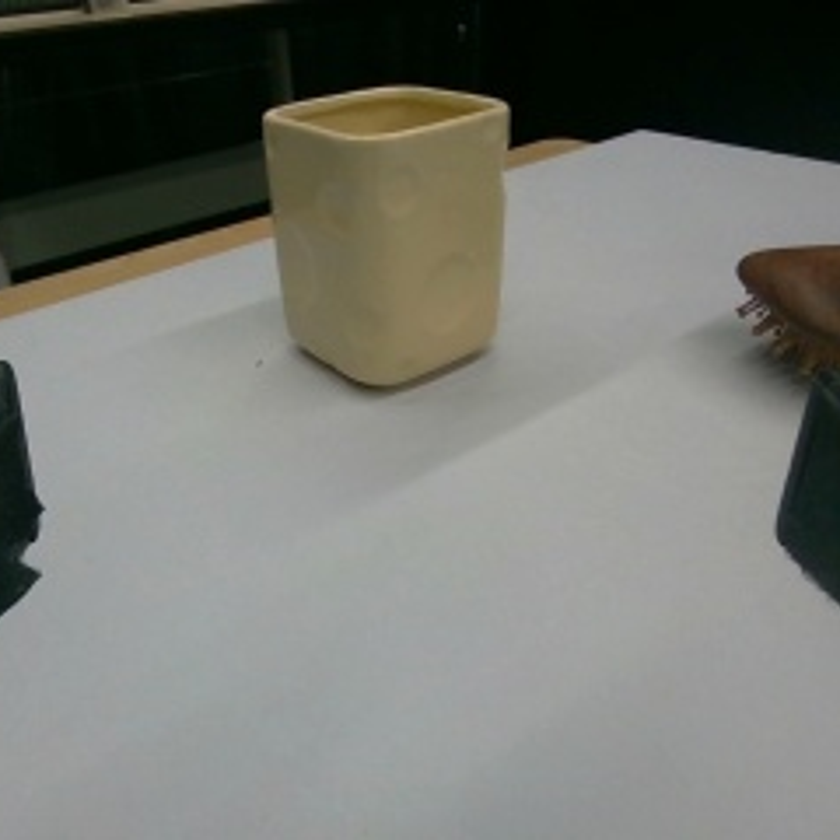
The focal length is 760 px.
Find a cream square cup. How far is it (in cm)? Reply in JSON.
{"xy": [383, 152], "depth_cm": 27.4}
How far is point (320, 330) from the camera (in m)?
0.340
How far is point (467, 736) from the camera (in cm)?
19.3
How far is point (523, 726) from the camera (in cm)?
19.5
